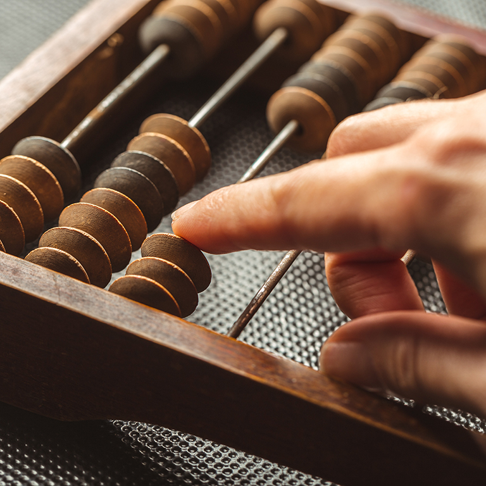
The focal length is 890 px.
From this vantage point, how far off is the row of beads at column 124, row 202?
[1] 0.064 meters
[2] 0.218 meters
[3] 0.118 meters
[2] 0.218 meters

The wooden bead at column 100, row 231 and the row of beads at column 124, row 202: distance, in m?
0.011 meters.

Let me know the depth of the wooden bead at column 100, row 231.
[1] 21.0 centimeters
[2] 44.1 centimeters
[1] 21.0 centimeters

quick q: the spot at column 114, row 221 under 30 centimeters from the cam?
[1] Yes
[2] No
[1] Yes

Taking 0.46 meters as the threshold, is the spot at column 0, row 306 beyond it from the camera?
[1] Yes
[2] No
[2] No

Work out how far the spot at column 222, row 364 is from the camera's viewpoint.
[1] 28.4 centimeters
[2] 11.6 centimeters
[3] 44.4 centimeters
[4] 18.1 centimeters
[4] 18.1 centimeters

